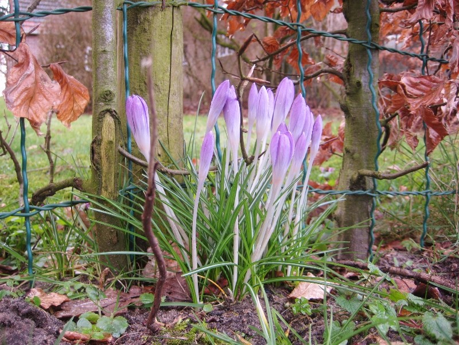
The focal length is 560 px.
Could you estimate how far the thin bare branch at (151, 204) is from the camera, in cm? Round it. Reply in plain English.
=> Looking through the camera, the thin bare branch at (151, 204) is about 21 cm away.
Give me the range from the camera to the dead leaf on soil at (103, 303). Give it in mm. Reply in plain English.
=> The dead leaf on soil at (103, 303) has a depth from the camera of 307 mm.
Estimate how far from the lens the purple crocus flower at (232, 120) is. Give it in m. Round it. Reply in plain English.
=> Along the camera's viewing axis, the purple crocus flower at (232, 120) is 0.29 m out.
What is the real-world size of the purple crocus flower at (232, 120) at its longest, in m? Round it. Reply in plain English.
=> The true length of the purple crocus flower at (232, 120), not its pixel size, is 0.04 m.
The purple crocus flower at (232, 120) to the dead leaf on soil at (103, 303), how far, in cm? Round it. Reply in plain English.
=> The dead leaf on soil at (103, 303) lies at a distance from the purple crocus flower at (232, 120) of about 12 cm.
